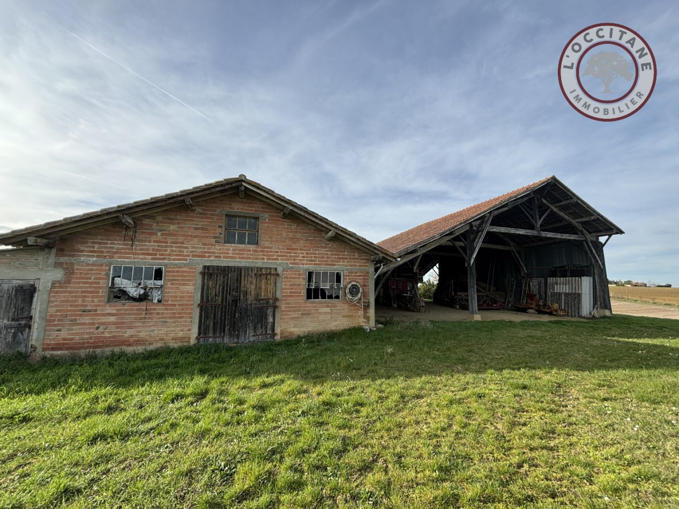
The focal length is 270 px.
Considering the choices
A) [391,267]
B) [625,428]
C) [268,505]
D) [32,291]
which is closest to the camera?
[268,505]

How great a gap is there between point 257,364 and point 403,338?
4.27 metres

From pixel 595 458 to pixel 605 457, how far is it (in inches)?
4.7

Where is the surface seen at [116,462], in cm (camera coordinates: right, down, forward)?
(-241, 224, 293)

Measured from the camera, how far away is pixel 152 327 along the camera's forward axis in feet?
22.4

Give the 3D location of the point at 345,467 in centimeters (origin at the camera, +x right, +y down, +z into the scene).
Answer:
(6, 223, 284)

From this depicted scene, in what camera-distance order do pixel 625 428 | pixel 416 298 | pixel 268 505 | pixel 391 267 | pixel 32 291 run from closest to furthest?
1. pixel 268 505
2. pixel 625 428
3. pixel 32 291
4. pixel 391 267
5. pixel 416 298

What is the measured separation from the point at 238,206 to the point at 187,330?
3634mm

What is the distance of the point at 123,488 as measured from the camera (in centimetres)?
258

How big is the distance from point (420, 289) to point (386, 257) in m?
17.4

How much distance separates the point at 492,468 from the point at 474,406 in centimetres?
133

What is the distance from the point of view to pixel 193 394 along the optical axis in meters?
4.50

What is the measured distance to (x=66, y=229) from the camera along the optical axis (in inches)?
245

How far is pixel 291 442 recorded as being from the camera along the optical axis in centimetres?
325

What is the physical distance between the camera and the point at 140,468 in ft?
9.30

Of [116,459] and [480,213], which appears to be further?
[480,213]

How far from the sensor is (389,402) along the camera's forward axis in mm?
4199

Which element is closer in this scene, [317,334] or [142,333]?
[142,333]

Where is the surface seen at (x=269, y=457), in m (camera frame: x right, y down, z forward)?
(-0.77, 2.24, 3.00)

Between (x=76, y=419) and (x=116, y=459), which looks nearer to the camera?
(x=116, y=459)

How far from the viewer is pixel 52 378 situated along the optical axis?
494 cm

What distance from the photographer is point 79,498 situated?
246cm

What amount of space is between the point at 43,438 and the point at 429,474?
4.54 metres
